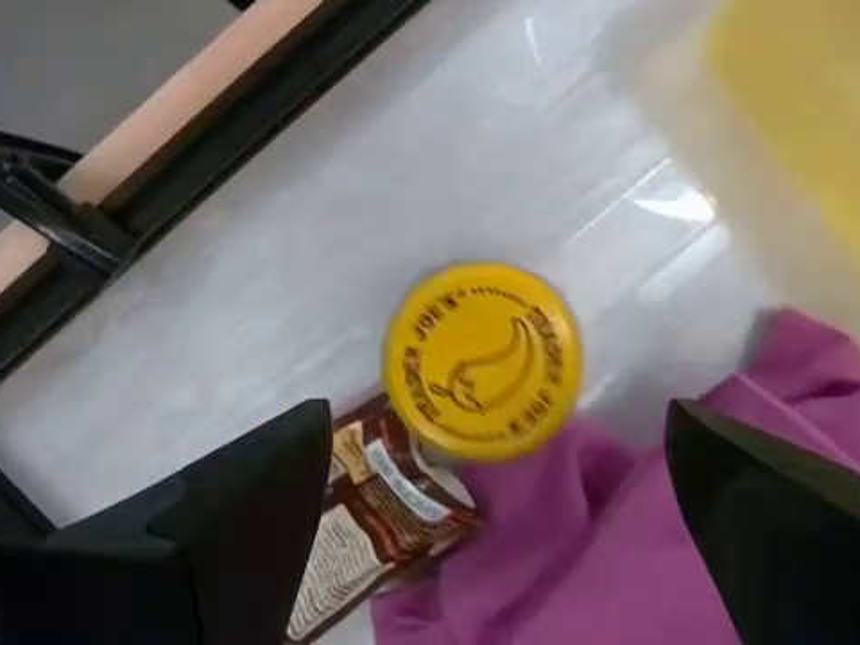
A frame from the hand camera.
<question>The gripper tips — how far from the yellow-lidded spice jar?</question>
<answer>Around 122 mm.</answer>
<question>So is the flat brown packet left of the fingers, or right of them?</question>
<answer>Left.</answer>
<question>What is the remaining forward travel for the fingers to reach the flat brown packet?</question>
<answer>Around 99 mm.</answer>
